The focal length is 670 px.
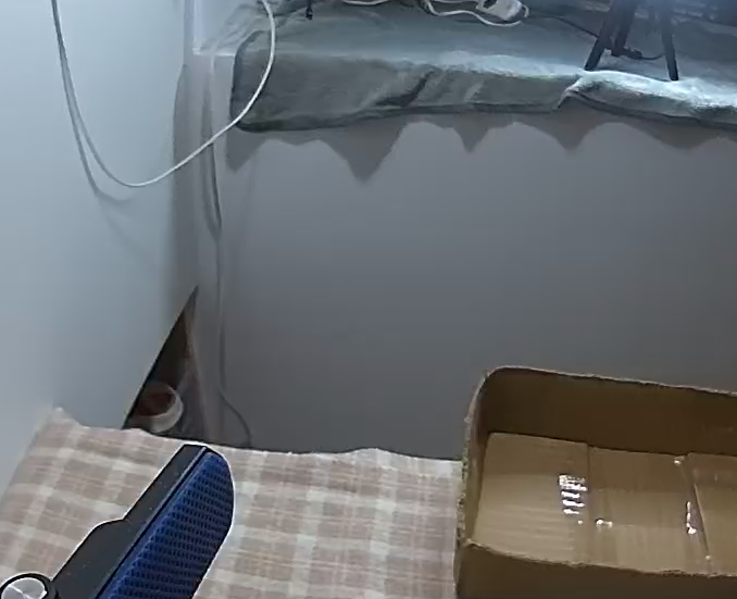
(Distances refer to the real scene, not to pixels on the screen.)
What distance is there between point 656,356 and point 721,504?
0.517 meters

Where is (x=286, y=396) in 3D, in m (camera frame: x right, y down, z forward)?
(-0.127, 0.146, 1.012)

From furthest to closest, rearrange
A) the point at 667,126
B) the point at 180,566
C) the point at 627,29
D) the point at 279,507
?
1. the point at 627,29
2. the point at 667,126
3. the point at 279,507
4. the point at 180,566

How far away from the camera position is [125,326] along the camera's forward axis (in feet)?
2.253

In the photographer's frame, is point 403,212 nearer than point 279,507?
No

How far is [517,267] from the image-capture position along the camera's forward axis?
85.9 cm

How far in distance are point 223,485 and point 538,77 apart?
706 mm

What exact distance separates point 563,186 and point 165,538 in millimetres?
770

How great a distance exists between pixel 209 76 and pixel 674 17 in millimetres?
1128

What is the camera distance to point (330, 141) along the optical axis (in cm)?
79.7

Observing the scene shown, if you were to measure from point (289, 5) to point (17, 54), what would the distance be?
2.060ft

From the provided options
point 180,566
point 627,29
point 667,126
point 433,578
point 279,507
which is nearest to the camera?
point 180,566

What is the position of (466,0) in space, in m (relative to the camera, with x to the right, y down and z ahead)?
(0.164, -0.546, 1.131)

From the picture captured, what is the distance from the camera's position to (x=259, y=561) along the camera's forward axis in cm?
40.6

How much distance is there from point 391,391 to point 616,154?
18.42 inches

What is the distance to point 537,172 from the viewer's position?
31.02 inches

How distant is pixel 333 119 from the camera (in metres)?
0.772

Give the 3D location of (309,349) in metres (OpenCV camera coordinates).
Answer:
(-0.086, 0.071, 0.960)

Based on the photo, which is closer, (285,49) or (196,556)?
(196,556)

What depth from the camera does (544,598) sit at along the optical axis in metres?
0.359

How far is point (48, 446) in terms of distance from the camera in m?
0.473

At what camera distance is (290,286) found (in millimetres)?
908

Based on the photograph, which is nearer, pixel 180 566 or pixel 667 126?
pixel 180 566
